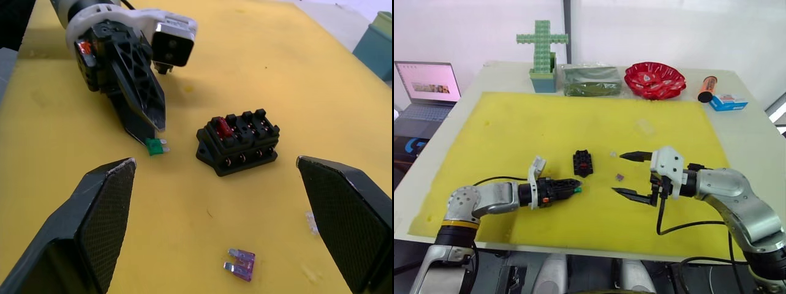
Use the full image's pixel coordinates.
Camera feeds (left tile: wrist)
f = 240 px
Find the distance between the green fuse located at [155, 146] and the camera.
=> Approximately 21.2 cm.
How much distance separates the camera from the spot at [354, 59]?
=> Approximately 42.8 cm.
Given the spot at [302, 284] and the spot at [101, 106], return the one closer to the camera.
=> The spot at [302, 284].
